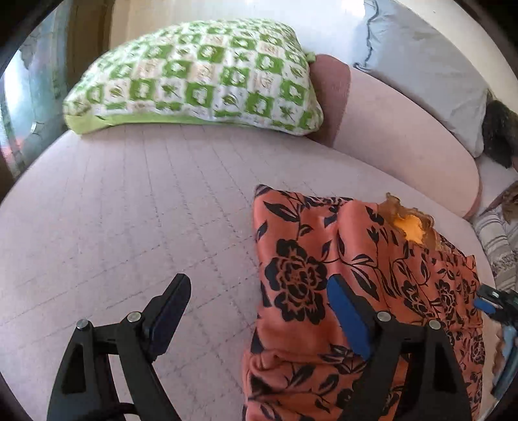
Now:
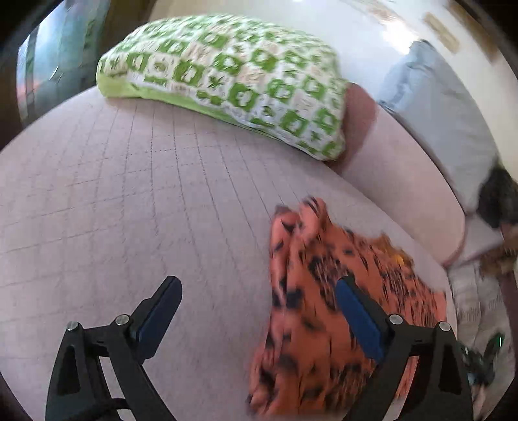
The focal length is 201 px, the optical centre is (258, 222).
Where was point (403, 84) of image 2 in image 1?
[369, 40]
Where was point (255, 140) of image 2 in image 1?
[228, 133]
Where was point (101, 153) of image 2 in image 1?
[81, 184]
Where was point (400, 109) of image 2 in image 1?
[374, 66]
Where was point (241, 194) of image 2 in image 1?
[216, 187]
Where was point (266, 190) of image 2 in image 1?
[243, 178]
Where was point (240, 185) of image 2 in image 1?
[214, 179]
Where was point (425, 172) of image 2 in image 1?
[418, 122]
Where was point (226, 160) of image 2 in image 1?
[198, 159]
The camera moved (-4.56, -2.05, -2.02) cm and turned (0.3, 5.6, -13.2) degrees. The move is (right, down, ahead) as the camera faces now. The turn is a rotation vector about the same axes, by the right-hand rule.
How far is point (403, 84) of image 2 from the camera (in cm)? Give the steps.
Same point in image 1: (369, 40)
Lens distortion: too large to triangulate
Estimated depth ≈ 38.0 cm
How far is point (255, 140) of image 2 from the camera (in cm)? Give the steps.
Same point in image 1: (228, 133)
Lens distortion: too large to triangulate
Estimated depth ≈ 37.4 cm
